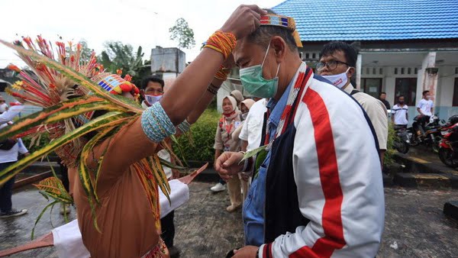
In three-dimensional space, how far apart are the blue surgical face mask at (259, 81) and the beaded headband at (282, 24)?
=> 7.7 inches.
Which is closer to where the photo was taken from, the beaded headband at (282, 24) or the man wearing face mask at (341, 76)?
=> The beaded headband.
